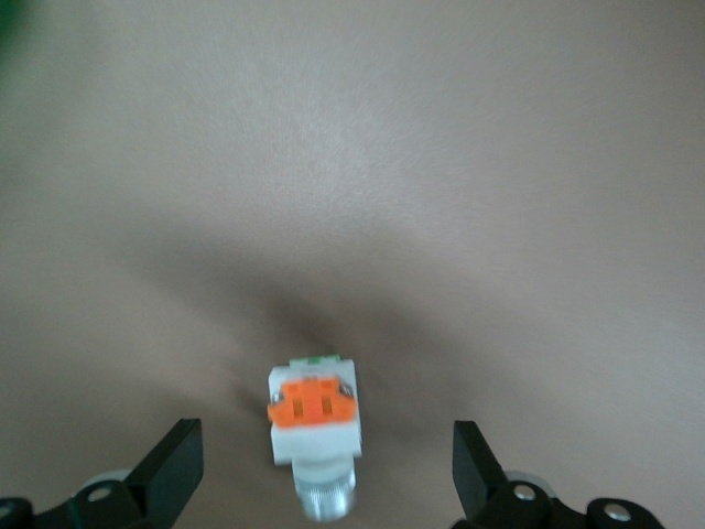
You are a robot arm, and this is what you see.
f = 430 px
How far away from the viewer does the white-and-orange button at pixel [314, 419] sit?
I'd say 18.0 cm.
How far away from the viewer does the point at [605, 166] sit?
I'd say 19.2 cm.
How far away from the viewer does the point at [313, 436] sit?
I'd say 18.1 cm.
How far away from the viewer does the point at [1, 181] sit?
I'd say 18.8 cm.
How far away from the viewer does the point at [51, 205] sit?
I'd say 18.9 cm.
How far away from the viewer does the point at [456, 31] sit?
I'd say 18.4 cm.
